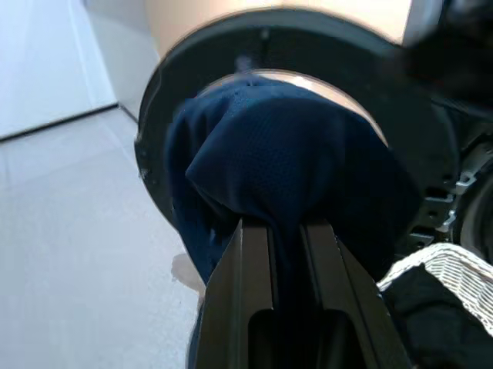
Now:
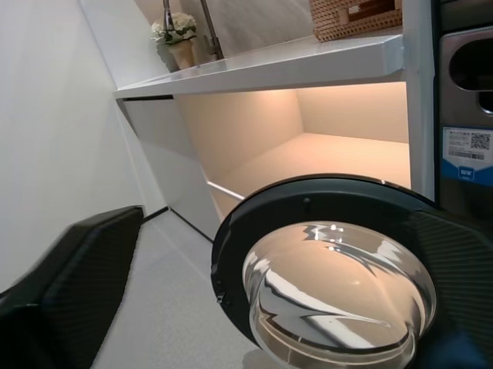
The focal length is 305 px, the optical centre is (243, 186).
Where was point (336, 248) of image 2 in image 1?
hidden
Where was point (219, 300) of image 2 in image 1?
[143, 176]
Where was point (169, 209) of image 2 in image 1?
[119, 106]
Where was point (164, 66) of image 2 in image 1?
out of view
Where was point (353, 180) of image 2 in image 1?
[333, 17]
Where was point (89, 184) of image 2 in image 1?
[19, 55]
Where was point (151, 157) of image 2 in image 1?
[100, 36]
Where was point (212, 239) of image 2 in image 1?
hidden
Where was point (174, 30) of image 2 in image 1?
out of view
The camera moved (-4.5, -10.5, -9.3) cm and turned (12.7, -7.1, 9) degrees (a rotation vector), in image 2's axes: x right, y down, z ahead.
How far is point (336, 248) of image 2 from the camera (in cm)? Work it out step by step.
Same point in image 1: hidden, so can't triangulate
Depth by eye ≈ 41.2 cm
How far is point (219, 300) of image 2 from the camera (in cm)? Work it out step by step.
Same point in image 1: (143, 176)
Lens distortion: small
Without the rotation = (143, 176) rotated by (-12.7, 7.1, -9) degrees = (187, 256)
Disparity in y = 256 - 300 = -44 px
Pixels from centre = 256 - 186 = 70 px
Depth = (focal length * move down - pixels from centre * move ahead) / disparity = (305 * (-10.5) - 70 * (-9.3)) / (-44) = (-3202.5 - (-651)) / (-44) = -2551.5 / (-44) = 58.0 cm
